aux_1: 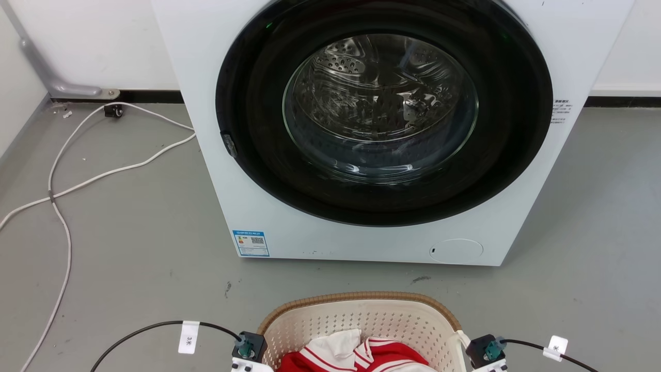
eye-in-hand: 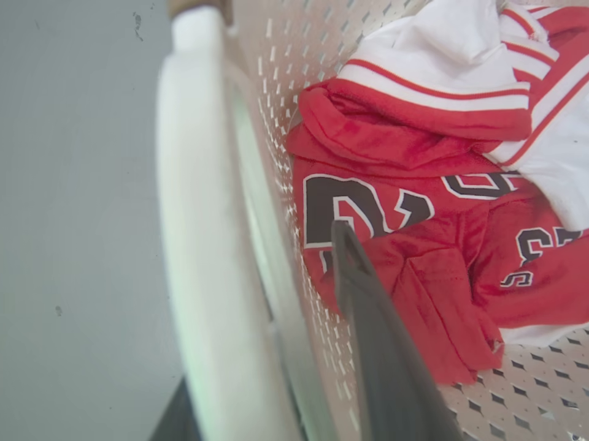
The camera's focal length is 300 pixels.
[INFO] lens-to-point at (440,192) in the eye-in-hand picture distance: 194 mm.
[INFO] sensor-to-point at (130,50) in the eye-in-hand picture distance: 410 mm.
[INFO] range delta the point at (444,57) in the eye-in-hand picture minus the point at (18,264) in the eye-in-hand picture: -262 mm.
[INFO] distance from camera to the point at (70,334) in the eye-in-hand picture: 426 mm.
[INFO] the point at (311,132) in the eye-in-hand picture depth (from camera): 184 mm.
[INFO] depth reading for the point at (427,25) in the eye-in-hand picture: 158 mm.
